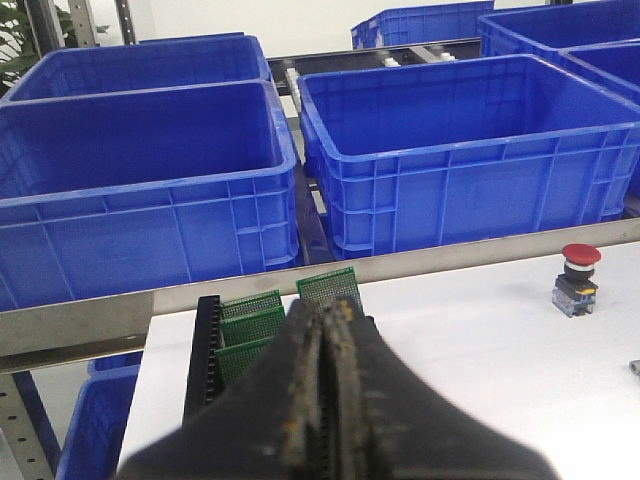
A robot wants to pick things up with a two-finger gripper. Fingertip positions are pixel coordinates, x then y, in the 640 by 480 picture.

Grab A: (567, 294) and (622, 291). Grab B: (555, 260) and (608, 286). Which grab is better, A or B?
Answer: B

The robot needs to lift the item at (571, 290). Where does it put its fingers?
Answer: [[549, 269], [608, 281]]

